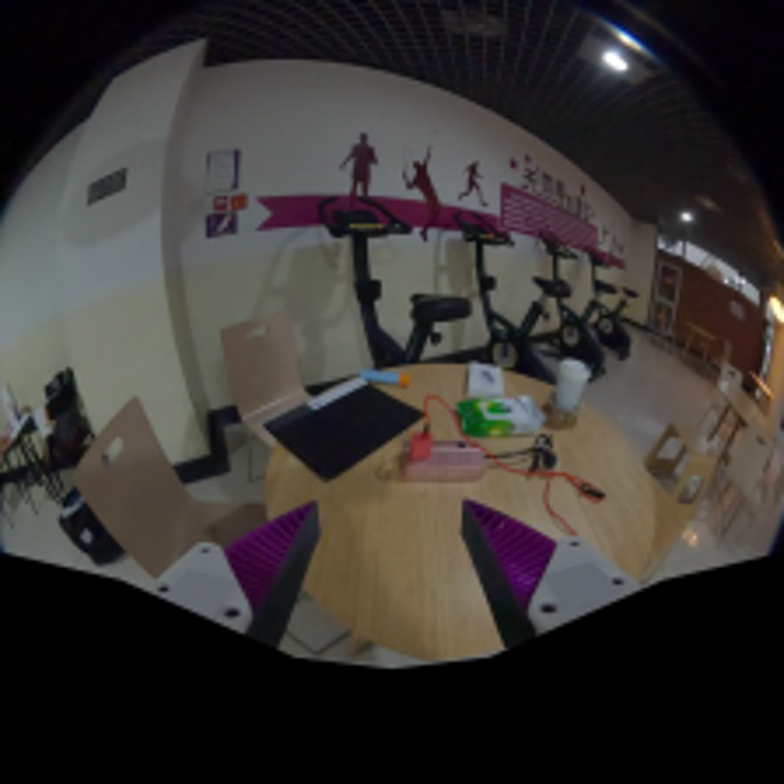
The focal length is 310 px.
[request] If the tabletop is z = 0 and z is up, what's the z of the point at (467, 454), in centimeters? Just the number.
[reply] 3.3
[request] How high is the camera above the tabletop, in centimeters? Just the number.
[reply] 42.5
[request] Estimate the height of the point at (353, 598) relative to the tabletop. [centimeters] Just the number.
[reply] 0.0
